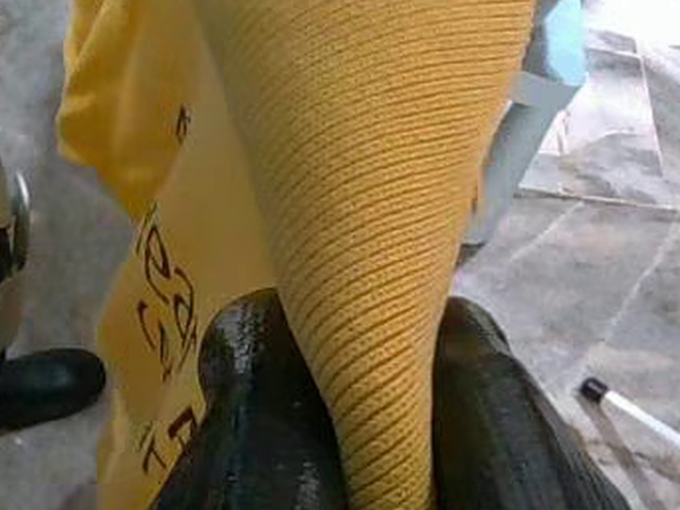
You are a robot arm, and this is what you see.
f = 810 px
Point column 443, row 274 appears at a camera distance of three inches.
Relative to the camera, point column 591, row 417 sits at a depth of thirty-seven inches.
Of the two, point column 381, row 256 and point column 560, row 243, the farther is point column 560, row 243.
